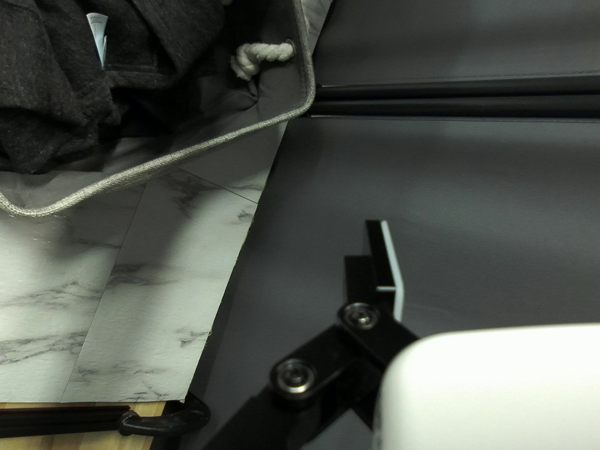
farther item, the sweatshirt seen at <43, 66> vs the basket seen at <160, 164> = The basket.
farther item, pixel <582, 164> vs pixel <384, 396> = Pixel <582, 164>.
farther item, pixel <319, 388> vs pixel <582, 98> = Pixel <582, 98>.
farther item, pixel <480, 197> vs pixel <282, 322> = Pixel <282, 322>.
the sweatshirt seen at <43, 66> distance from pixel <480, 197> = 14.8 inches.
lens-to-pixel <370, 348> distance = 3.7 inches.
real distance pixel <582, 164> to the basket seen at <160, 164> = 14.2 inches.
